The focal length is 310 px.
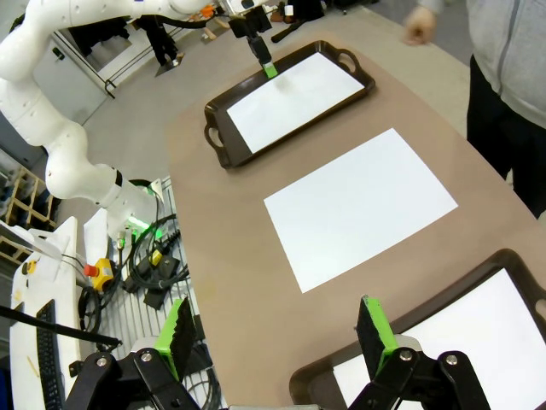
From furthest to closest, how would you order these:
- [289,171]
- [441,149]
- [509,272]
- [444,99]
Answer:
1. [444,99]
2. [289,171]
3. [441,149]
4. [509,272]

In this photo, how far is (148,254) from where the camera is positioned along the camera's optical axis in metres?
0.824

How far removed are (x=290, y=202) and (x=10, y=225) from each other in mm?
3118

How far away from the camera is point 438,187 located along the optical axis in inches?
18.68

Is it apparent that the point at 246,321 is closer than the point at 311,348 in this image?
No

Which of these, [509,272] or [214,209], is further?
[214,209]

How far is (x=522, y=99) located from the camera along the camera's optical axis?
1.333 ft

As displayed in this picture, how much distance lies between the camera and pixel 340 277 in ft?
1.566

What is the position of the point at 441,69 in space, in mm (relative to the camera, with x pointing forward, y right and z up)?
(1684, 1108, 966)

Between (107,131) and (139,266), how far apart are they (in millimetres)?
2989

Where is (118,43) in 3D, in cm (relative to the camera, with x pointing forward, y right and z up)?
(334.7, -213.3, 233.1)

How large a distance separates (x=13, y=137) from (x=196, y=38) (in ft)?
10.226

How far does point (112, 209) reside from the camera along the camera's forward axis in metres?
0.812

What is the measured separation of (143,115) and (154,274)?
2.611 m

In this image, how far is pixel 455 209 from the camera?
1.460 feet

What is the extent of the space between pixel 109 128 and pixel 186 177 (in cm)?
309.5

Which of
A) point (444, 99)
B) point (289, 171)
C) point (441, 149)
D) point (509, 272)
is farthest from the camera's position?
point (444, 99)

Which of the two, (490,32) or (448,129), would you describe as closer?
(490,32)

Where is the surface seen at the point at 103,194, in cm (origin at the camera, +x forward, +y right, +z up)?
(76.0, -47.3, 5.6)

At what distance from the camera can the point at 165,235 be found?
2.803 ft

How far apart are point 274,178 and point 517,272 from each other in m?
0.480

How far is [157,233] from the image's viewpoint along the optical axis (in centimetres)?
86.8

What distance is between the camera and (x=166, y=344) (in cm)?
10.1
